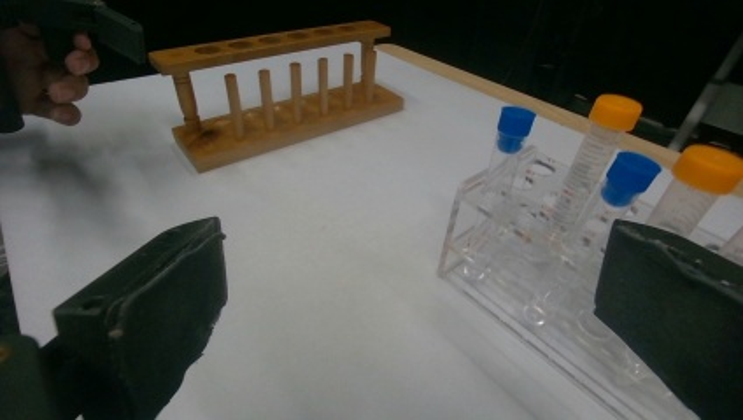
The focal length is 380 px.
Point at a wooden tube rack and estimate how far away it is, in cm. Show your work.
Pixel: (240, 135)
Edge pixels: (183, 110), (373, 76)
Apparent span = sqrt((373 - 183)^2 + (110 - 76)^2) = 193 px
Real span ≈ 19.3 cm
Distance = focal length * real span / apparent span = 380 * 19.3 / 193 = 38.0 cm
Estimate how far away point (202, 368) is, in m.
0.195
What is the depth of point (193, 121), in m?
0.349
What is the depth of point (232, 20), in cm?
102.5
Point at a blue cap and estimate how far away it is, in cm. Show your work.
Pixel: (633, 172)
Edge pixels: (614, 204), (642, 156)
Apparent span = sqrt((642 - 614)^2 + (204 - 156)^2) = 56 px
Real span ≈ 2.2 cm
Distance = focal length * real span / apparent span = 380 * 2.2 / 56 = 14.9 cm
